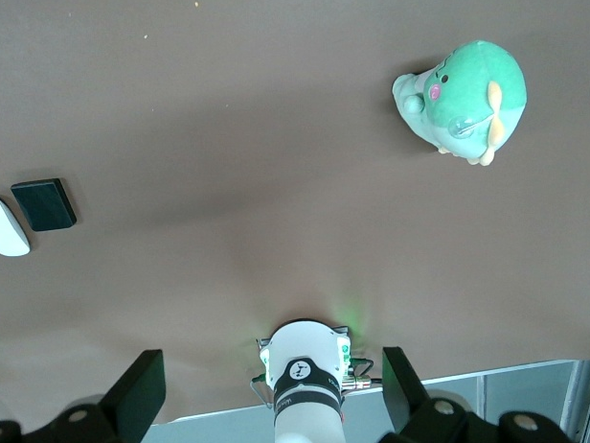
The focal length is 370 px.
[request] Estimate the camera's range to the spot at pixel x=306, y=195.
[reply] 61.3 centimeters
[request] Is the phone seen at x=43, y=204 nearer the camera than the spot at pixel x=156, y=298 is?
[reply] Yes
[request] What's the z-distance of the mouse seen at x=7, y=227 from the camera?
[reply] 62.5 centimeters
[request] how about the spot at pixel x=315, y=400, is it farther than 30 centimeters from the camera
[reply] Yes
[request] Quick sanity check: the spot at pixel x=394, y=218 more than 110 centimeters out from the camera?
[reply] No
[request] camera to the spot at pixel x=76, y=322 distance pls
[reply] 73.5 centimeters
